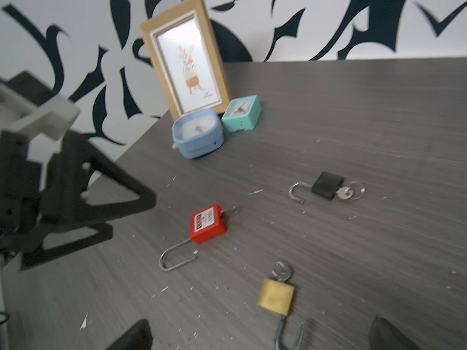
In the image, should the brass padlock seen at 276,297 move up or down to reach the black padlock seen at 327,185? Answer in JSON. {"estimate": "up"}
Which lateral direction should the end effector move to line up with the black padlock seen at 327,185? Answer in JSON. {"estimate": "right"}
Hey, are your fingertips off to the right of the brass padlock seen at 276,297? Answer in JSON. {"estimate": false}
